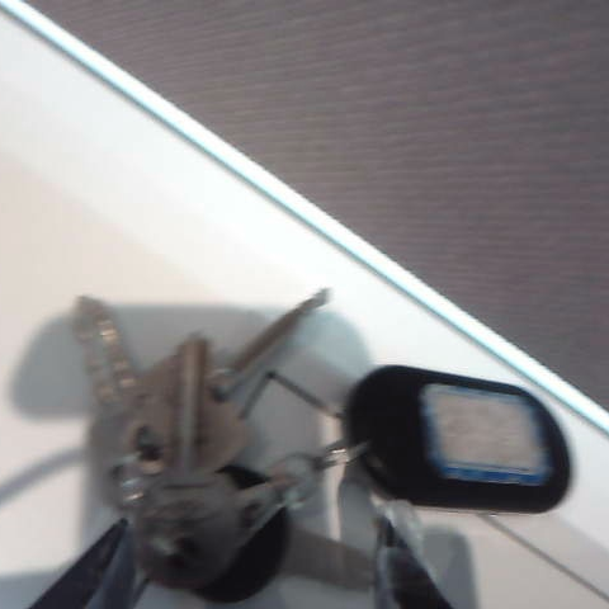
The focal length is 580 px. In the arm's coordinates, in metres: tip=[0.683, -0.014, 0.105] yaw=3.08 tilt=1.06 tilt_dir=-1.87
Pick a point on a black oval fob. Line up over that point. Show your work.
Black oval fob: at (464, 438)
Where the gripper would land: (218, 538)
Offset right in the picture ≈ 0.062 m
Offset up in the picture ≈ 0.027 m
Picture right, in the arm's axes = (cos(yaw), sin(yaw)) = (cos(3.08), sin(3.08)) = (-0.998, 0.062)
Picture up, in the arm's axes = (-sin(yaw), cos(yaw)) = (-0.062, -0.998)
Move = offset right × picture right + offset up × picture up = 0.062 × (-0.998, 0.062) + 0.027 × (-0.062, -0.998) = (-0.064, -0.023) m
New position = tip + move = (0.683, -0.014) + (-0.064, -0.023) = (0.619, -0.037) m
Distance to move = √((-0.064)² + (-0.023)²) = 0.068 m
Lined up already (within 0.02 m)? 0.068 ≥ 0.02, so no
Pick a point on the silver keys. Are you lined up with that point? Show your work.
Silver keys: at (185, 420)
Where the gripper would land: (218, 538)
Offset right in the picture ≈ -0.008 m
Offset up in the picture ≈ 0.026 m
Picture right, in the arm's axes = (cos(yaw), sin(yaw)) = (cos(3.08), sin(3.08)) = (-0.998, 0.062)
Picture up, in the arm's axes = (-sin(yaw), cos(yaw)) = (-0.062, -0.998)
Move = offset right × picture right + offset up × picture up = -0.008 × (-0.998, 0.062) + 0.026 × (-0.062, -0.998) = (0.006, -0.026) m
New position = tip + move = (0.683, -0.014) + (0.006, -0.026) = (0.689, -0.040) m
Distance to move = √(0.006² + (-0.026)²) = 0.027 m
Lined up (within 0.02 m)? 0.027 ≥ 0.02, so no
